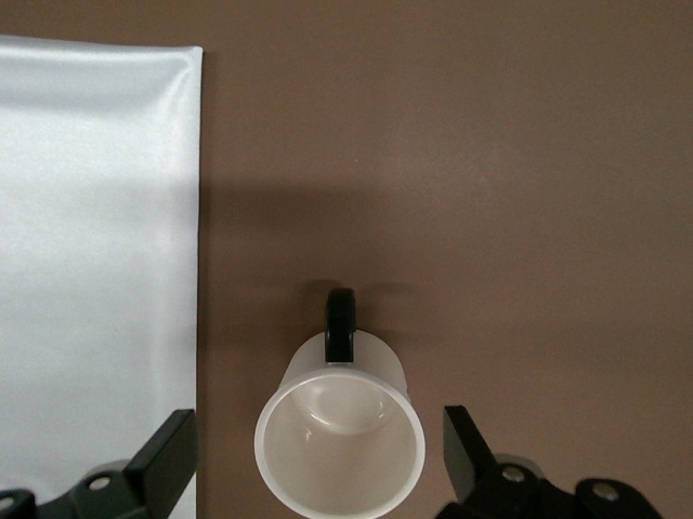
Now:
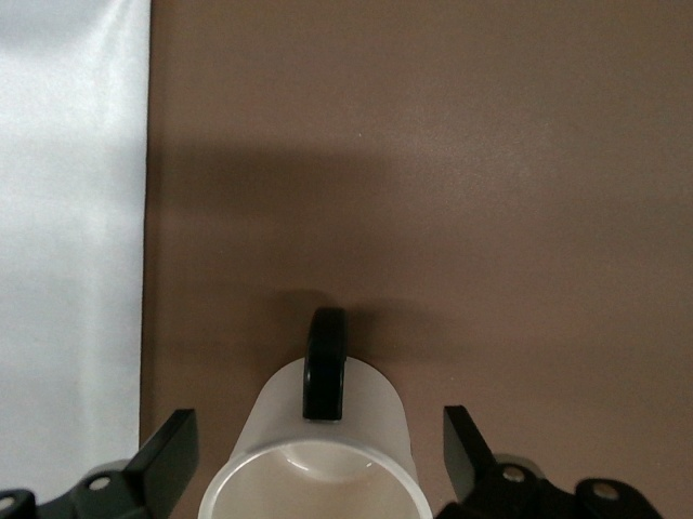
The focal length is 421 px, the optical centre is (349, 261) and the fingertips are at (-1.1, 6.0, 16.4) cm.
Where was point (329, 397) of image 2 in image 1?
[344, 348]
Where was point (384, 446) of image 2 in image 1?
[386, 381]
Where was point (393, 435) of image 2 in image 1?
[397, 381]
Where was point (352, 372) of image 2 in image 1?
[363, 340]
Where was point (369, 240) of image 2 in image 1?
[370, 240]
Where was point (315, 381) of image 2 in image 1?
[333, 338]
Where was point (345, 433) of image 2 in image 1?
[357, 370]
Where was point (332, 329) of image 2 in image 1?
[344, 300]
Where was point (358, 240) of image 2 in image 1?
[362, 240]
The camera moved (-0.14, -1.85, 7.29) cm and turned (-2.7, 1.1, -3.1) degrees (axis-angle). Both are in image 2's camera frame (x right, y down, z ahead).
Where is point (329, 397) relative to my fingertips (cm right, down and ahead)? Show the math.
Same point in image 1: (344, 348)
Lens distortion: small
Corrected for the turn = (344, 348) rotated by (2.7, -1.1, 3.1) degrees = (332, 327)
Parallax in y = 327 - 397 = -70 px
Pixels from centre = 327 - 261 = 66 px
Depth = (focal length * move down - pixels from centre * move ahead) / parallax = (421 * (-1.85) - 66 * 7.29) / (-70) = (-778.85 - 481.14) / (-70) = -1259.99 / (-70) = 18.0 cm
Right of the camera = (x - centre x) * depth / focal length = (329 - 349) * 18.0 / 421 = -0.9 cm
Down from the camera = (y - centre y) * depth / focal length = (397 - 261) * 18.0 / 421 = 5.8 cm
From the fingertips = (right, down, depth) - fingertips = (-0.9, 5.8, 18.0) - (-1.1, 6.0, 16.4) = (0.2, -0.2, 1.6) cm
Would the fingertips close on that exact spot? no
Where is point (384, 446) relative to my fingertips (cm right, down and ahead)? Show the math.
Same point in image 1: (386, 381)
Lens distortion: small
Corrected for the turn = (386, 381) rotated by (2.7, -1.1, 3.1) degrees = (372, 361)
Parallax in y = 361 - 446 = -85 px
Pixels from centre = 361 - 261 = 100 px
Depth = (focal length * move down - pixels from centre * move ahead) / parallax = (421 * (-1.85) - 100 * 7.29) / (-85) = (-778.85 - 729) / (-85) = -1507.85 / (-85) = 17.7 cm
Right of the camera = (x - centre x) * depth / focal length = (384 - 349) * 17.7 / 421 = 1.5 cm
Down from the camera = (y - centre y) * depth / focal length = (446 - 261) * 17.7 / 421 = 7.8 cm
From the fingertips = (right, down, depth) - fingertips = (1.5, 7.8, 17.7) - (-1.1, 6.0, 16.4) = (2.6, 1.8, 1.3) cm
Would the fingertips close on that exact spot? no
